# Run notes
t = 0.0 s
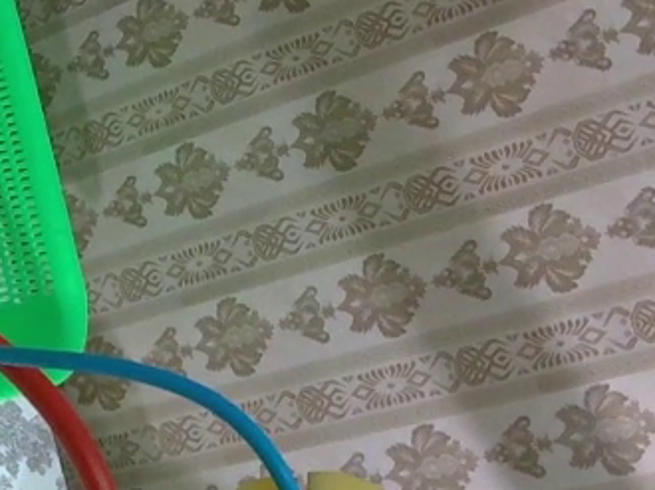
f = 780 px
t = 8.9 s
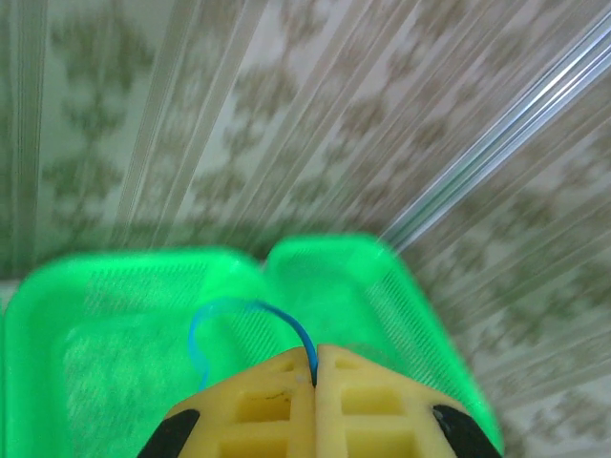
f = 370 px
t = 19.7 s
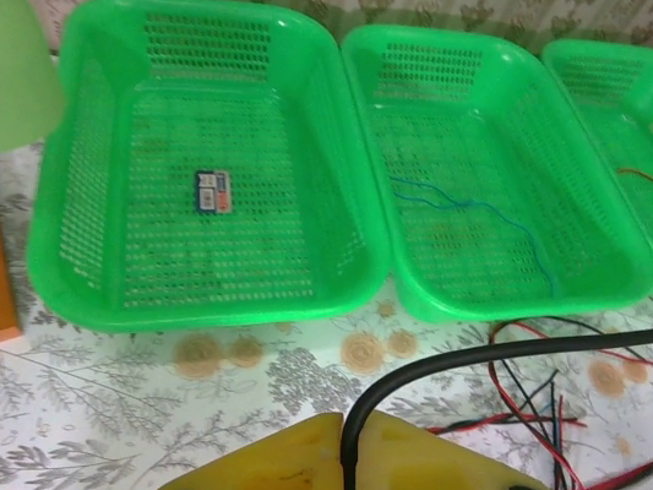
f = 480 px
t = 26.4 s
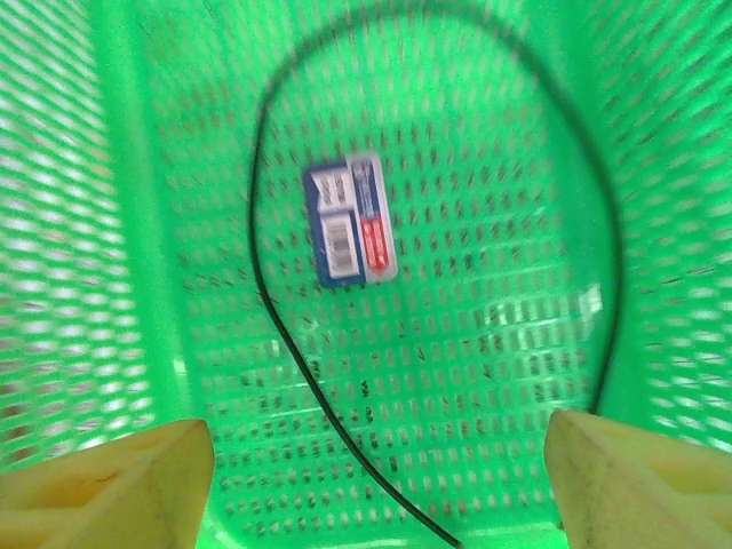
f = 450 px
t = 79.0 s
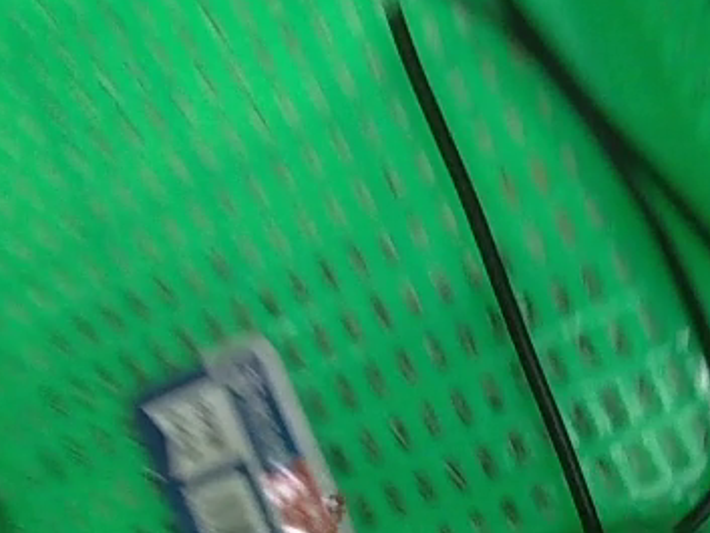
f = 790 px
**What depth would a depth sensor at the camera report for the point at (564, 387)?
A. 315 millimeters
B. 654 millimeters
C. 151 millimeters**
C.

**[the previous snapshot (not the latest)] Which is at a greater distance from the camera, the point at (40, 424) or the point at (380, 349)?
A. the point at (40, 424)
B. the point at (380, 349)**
B.

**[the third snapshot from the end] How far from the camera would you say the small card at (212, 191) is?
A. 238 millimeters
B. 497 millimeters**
B.

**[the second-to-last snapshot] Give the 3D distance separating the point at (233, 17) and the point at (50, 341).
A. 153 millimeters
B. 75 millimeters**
A.

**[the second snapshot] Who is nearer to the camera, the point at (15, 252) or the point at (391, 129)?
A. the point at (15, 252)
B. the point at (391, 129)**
A.

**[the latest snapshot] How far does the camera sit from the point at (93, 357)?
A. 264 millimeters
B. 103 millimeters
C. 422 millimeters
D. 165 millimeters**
D.

